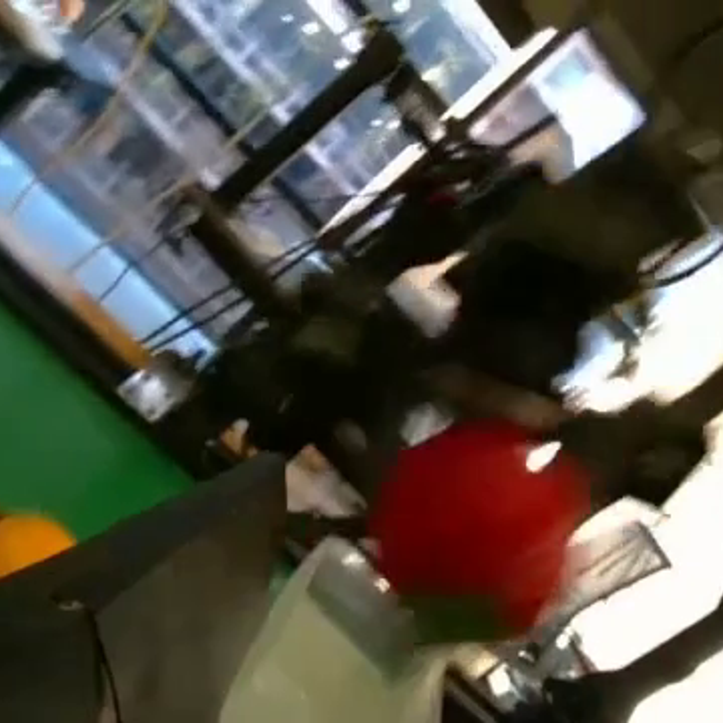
Q1. How far forward along the gripper's pointing direction does the yellow fruit at (31,539) sit relative to the gripper's fingertips?
A1. Looks like 24.5 cm.

Q2. Give the two-axis move, ignoring depth, that centers the gripper on the yellow fruit at (31,539).
A2. 26.5 cm to the left and 18.3 cm down to line up with the yellow fruit at (31,539).

